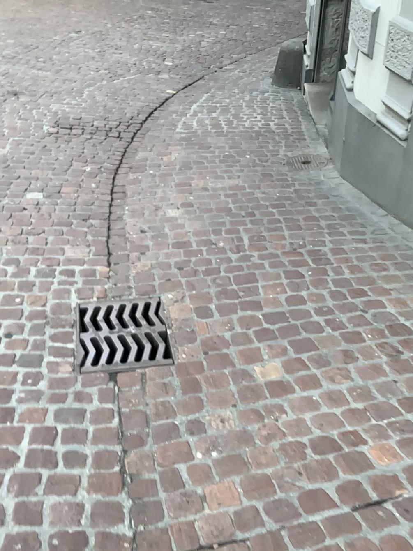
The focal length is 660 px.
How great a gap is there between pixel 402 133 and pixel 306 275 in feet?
3.04

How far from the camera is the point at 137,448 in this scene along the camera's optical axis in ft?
6.78

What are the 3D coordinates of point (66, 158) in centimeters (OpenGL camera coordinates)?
(-94, 78, -439)

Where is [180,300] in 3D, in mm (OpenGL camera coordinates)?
(-114, -108, -2881)

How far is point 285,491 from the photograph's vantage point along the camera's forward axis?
6.21 ft

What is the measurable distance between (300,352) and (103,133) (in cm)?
295

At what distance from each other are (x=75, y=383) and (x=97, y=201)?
5.45 ft

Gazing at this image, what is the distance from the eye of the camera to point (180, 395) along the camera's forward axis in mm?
2304

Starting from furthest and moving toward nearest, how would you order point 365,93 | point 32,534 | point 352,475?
point 365,93 → point 352,475 → point 32,534

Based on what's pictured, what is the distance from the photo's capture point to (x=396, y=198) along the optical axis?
3485 mm

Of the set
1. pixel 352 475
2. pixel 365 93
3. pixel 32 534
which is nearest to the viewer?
pixel 32 534

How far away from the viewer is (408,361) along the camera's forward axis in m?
2.42

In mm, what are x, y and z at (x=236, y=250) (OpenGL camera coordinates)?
(143, 120, -3253)

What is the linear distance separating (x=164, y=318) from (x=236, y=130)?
2586 millimetres

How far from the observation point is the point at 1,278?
9.76ft

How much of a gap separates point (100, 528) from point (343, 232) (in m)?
2.13

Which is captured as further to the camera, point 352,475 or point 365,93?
point 365,93

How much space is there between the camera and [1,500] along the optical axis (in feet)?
6.02

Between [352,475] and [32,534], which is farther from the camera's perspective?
[352,475]

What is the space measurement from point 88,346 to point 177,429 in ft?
2.00

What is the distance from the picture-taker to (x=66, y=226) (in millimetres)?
3496

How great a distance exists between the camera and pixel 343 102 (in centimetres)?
408

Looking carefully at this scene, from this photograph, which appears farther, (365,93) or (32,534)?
(365,93)
